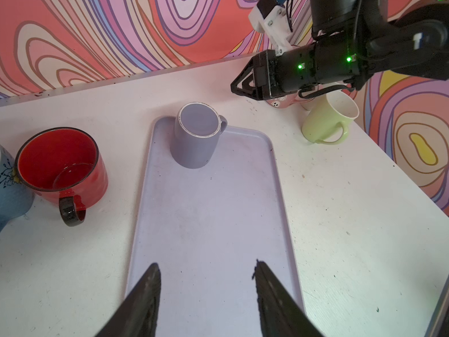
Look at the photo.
Input: If a wipe transition reveals the image starting from the right edge, is the gripper revealed after or before the red mug? Format: JSON
Output: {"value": "before"}
Input: Splitting the image down the middle and listing items per half, on which half's list, right or left, does the red mug not appear? Format: JSON
Output: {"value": "right"}
